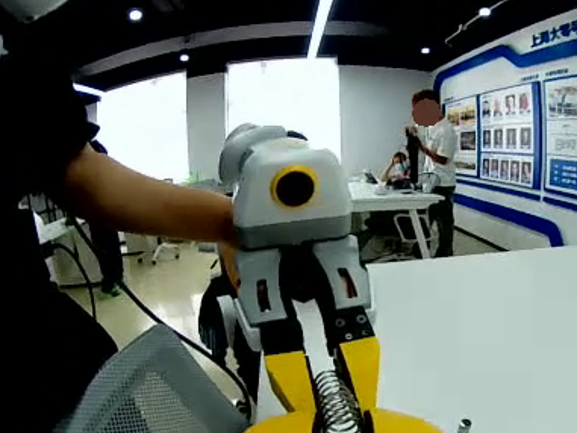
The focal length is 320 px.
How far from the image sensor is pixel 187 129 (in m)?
4.724

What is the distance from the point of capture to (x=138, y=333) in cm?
210.0

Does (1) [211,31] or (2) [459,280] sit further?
(1) [211,31]

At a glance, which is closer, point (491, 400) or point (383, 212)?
point (491, 400)

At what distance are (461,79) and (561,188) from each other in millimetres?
2290

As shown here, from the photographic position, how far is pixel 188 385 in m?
0.295

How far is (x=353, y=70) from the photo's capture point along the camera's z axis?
4539 mm

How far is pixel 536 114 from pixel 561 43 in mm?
795

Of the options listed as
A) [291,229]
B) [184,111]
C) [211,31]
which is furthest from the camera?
[184,111]

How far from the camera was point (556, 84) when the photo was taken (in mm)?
1892

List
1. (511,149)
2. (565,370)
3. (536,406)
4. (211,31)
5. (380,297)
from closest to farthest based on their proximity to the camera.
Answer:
(536,406) → (565,370) → (380,297) → (511,149) → (211,31)

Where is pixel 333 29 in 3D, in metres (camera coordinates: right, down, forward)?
(0.481, -2.504, 3.700)

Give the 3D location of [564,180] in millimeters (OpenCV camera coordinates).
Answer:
(2298, -407, 1969)

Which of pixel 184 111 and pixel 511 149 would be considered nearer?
pixel 511 149

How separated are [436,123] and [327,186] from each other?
256.2 centimetres

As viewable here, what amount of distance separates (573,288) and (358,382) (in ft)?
2.481

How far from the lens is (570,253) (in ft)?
2.500

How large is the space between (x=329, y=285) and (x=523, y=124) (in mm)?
3367

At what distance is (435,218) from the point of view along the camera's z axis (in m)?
2.354

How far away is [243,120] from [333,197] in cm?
476.9

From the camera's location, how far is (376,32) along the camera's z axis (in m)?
3.702

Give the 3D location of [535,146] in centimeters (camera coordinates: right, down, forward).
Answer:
(227.6, -77.3, 232.5)

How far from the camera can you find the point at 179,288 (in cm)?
292.3
